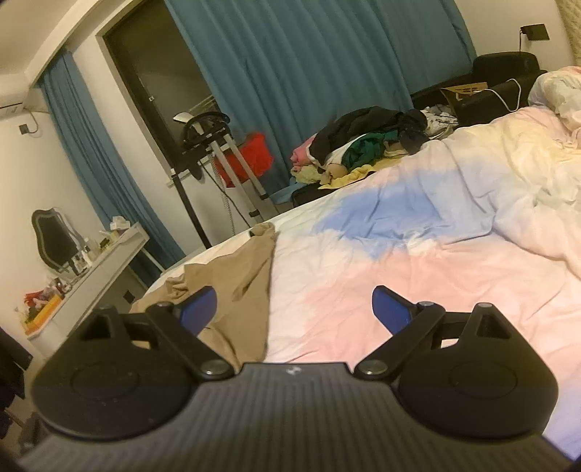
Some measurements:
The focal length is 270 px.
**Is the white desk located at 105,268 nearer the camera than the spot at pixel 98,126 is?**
yes

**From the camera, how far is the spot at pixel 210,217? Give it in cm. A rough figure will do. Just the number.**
194

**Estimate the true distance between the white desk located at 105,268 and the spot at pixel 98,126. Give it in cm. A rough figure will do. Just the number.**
111

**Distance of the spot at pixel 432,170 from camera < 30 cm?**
no

